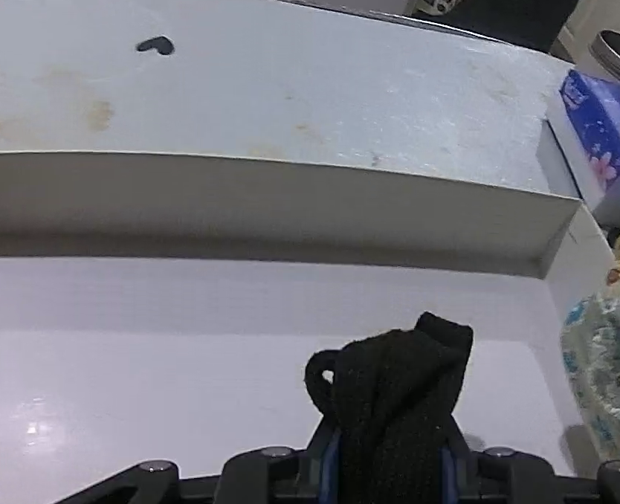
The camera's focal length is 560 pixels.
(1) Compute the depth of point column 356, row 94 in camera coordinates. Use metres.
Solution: 0.375 metres
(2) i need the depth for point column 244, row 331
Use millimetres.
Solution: 236 millimetres
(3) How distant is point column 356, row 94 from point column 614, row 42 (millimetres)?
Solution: 271 millimetres
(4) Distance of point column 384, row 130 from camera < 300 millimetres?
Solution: no
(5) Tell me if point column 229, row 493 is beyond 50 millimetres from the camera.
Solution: yes
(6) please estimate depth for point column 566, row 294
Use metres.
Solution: 0.275 metres
